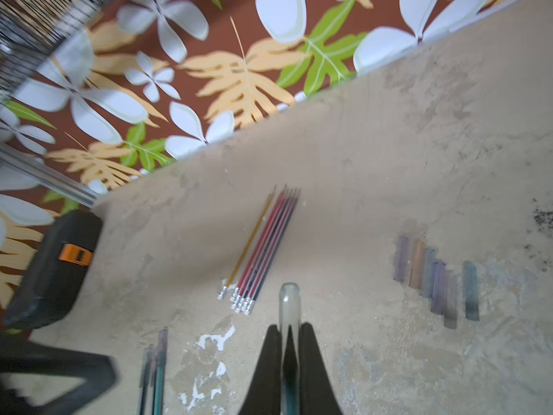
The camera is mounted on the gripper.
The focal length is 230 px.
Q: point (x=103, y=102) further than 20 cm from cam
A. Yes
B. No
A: A
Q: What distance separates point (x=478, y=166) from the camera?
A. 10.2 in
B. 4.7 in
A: A
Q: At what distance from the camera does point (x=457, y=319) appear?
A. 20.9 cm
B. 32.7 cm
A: A
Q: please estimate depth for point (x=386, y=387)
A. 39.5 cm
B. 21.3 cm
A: B
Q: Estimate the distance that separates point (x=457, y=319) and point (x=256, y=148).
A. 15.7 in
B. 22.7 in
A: A
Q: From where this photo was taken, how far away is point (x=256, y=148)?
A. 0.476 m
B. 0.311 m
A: A
